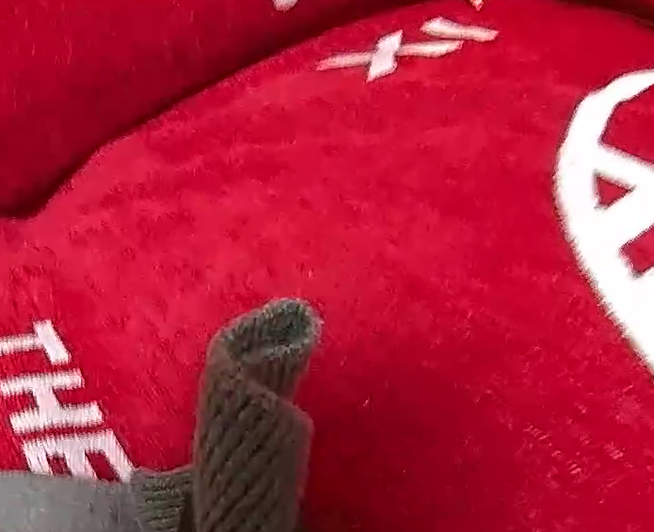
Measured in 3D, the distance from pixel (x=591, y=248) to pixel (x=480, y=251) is 36 mm.
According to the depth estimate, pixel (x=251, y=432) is 77 mm from the camera.
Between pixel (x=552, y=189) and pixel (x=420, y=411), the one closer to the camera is pixel (x=420, y=411).
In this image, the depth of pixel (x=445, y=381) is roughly 147 mm.
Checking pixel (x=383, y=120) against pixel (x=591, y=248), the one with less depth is pixel (x=591, y=248).
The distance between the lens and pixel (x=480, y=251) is 177 mm.
